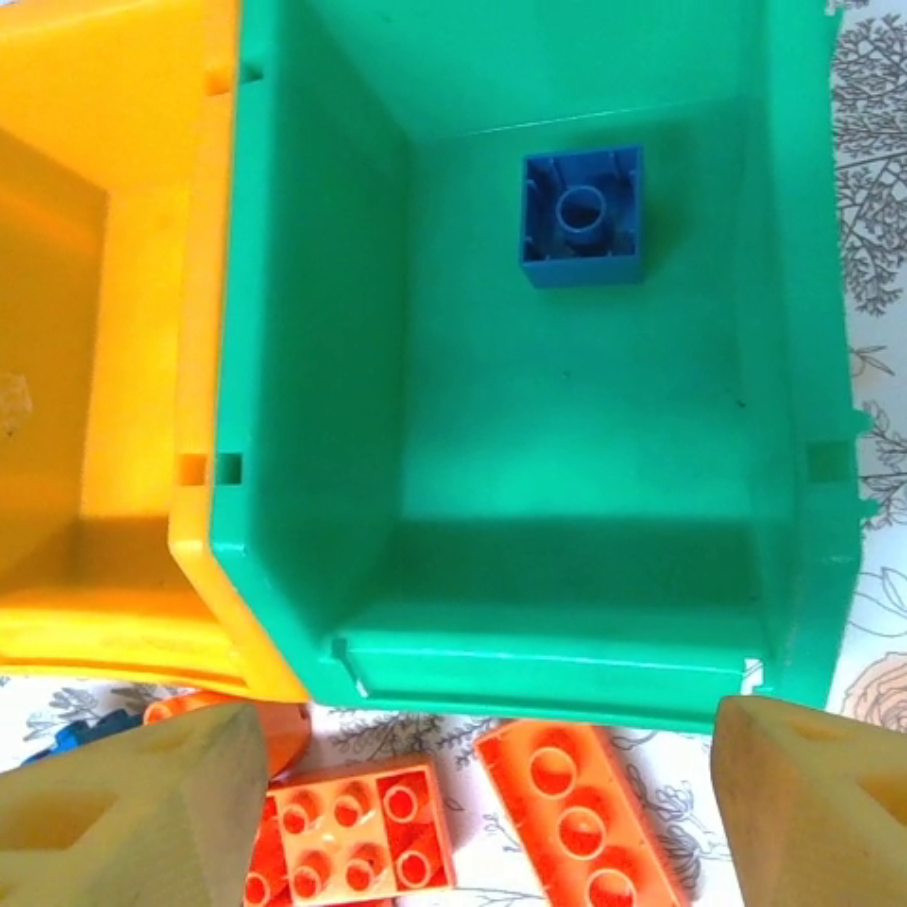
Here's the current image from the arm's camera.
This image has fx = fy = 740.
Input: By how much should the gripper move forward to bring its tips level with the yellow-orange bin near [21, 380]?
Output: 153 millimetres
Input: Are the gripper and the green bin near [533, 492] aligned to within 18 millimetres?
Output: No
Input: Is the yellow-orange bin near [21, 380] left or right of the robot hand?
Output: Left
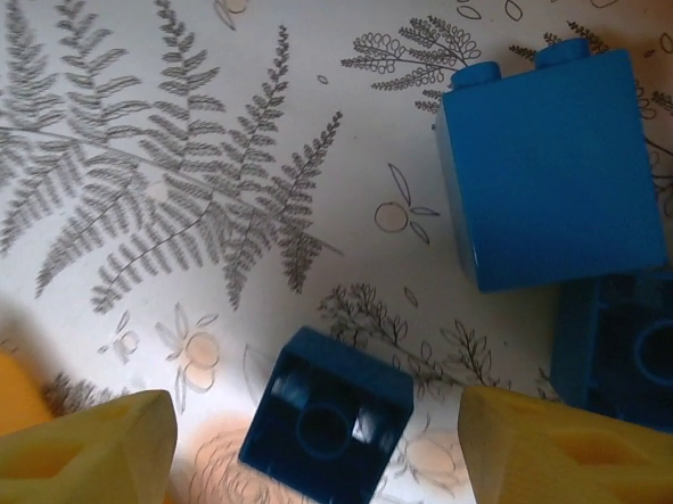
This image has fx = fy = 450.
Input: By how much should the gripper move forward to bring its tips level with the upturned blue lego near [326, 415]?
Output: 7 millimetres
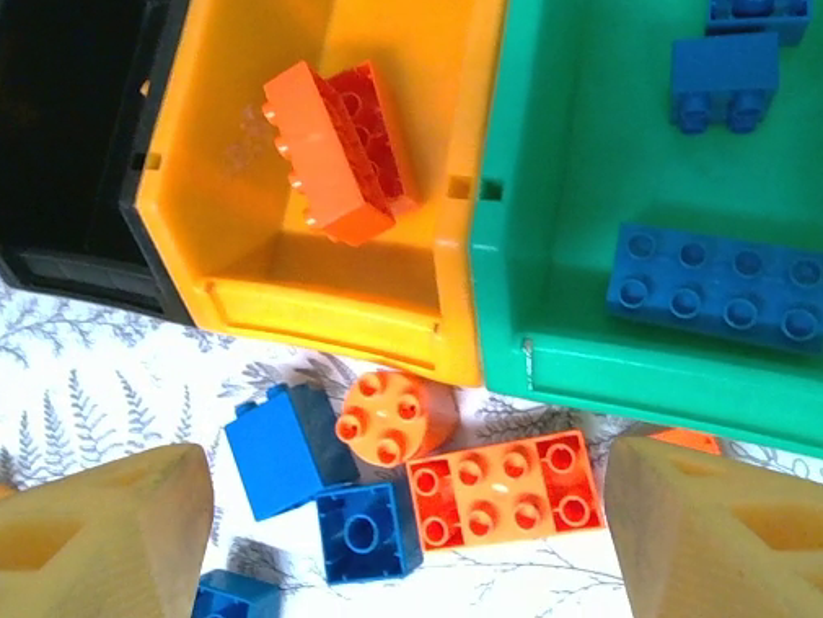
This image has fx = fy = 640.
Input: By how much should the gripper move forward to bring its tips level with the green bin near [559, 82]?
Output: 146 millimetres
